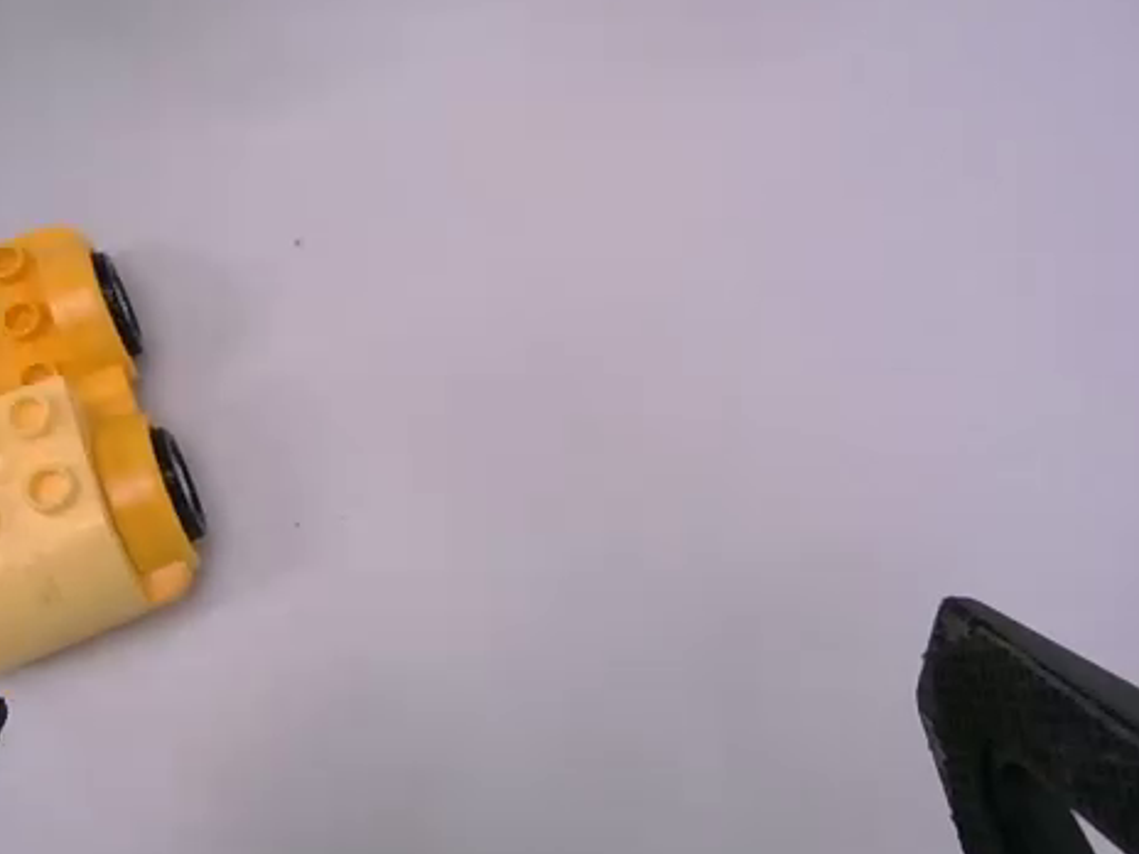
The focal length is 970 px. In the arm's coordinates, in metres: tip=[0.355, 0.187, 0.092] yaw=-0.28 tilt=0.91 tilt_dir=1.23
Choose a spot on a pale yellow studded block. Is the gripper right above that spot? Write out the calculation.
Pale yellow studded block: pixel (18, 533)
Where the gripper would land: (413, 727)
Gap right in the picture: about -0.078 m
Gap up in the picture: about 0.033 m
Picture right, in the arm's axes = (cos(yaw), sin(yaw)) = (cos(-0.28), sin(-0.28)) = (0.961, -0.276)
Picture up, in the arm's axes = (-sin(yaw), cos(yaw)) = (0.276, 0.961)
Move = gap right * picture right + gap up * picture up = -0.078 * (0.961, -0.276) + 0.033 * (0.276, 0.961) = (-0.066, 0.053) m
Target = tip + move = (0.355, 0.187) + (-0.066, 0.053) = (0.289, 0.240) m
Length of the move = sqrt((-0.066)^2 + 0.053^2) = 0.085 m
Lined up (within 0.02 m)? 0.085 >= 0.02, so no
